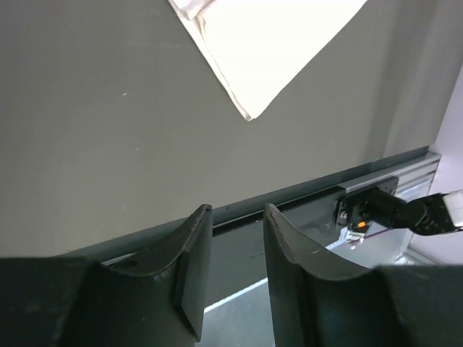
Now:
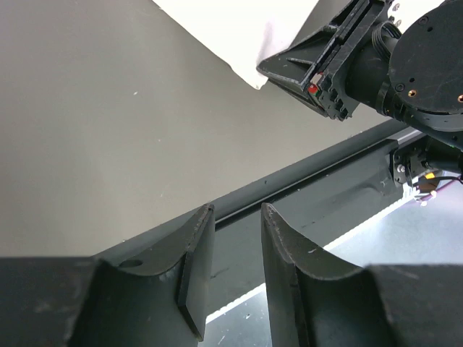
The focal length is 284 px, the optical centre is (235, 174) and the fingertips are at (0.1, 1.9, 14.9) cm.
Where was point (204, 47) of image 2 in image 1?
[207, 65]
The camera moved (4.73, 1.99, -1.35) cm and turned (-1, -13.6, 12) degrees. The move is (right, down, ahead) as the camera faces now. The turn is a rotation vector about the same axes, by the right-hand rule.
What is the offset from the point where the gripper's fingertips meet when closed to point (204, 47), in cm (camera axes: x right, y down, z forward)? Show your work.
Same point in image 1: (207, 65)
Lens distortion: small
With the camera's turn undone = (207, 65) rotated by (1, 13.6, -12) degrees = (252, 61)
Shift in x = 252 - 204 = 48 px
Pixels from centre = 252 - 235 = 17 px
Depth = (focal length * move right - pixels from centre * move ahead) / shift = (284 * 4.73 - 17 * (-1.35)) / 48 = (1343.32 - (-22.95)) / 48 = 1366.27 / 48 = 28.5 cm
Right of the camera = (x - centre x) * depth / focal length = (204 - 235) * 28.5 / 284 = -3.1 cm
Down from the camera = (y - centre y) * depth / focal length = (47 - 174) * 28.5 / 284 = -12.7 cm
From the fingertips = (right, down, depth) - fingertips = (-3.1, -12.7, 28.5) - (0.1, 1.9, 14.9) = (-3.2, -14.6, 13.6) cm
Is that point where the fingertips would close? no
